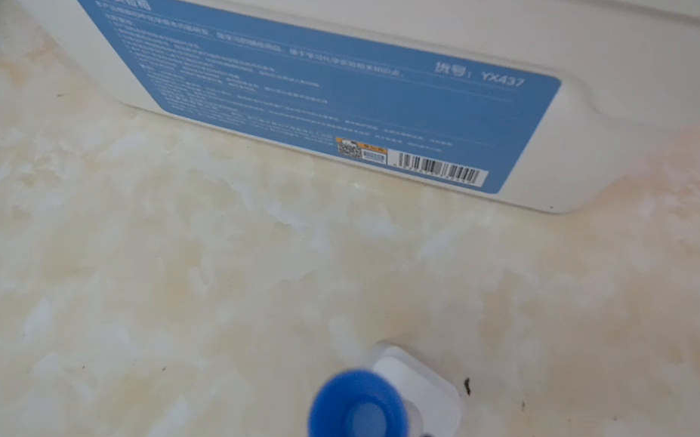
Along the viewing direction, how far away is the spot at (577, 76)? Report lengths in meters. 0.151 m.
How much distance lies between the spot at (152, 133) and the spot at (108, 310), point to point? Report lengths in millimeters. 93 mm.
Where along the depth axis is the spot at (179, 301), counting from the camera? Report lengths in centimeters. 25.6 cm.
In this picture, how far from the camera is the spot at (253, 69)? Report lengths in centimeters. 20.2 cm.
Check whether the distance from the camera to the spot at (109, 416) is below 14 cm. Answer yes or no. No.
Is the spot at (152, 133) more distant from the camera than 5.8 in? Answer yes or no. Yes.
